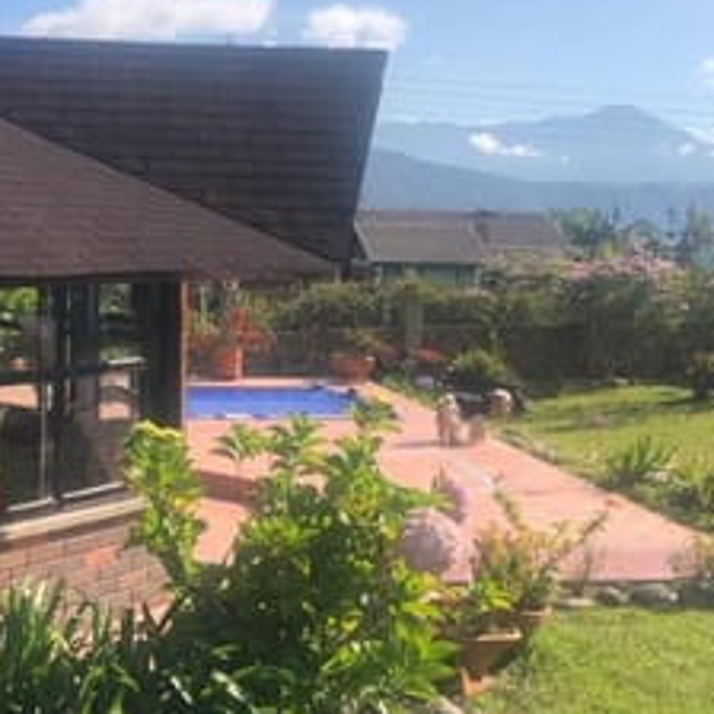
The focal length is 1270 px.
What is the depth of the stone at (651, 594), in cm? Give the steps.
Edge pixels: (629, 595), (678, 595)
True size ≈ 32.5 cm
Apparent size = 678 − 629 = 49 px
Distance = focal length × true size ÷ apparent size = 1270 × 32.5 ÷ 49 = 842.3 cm
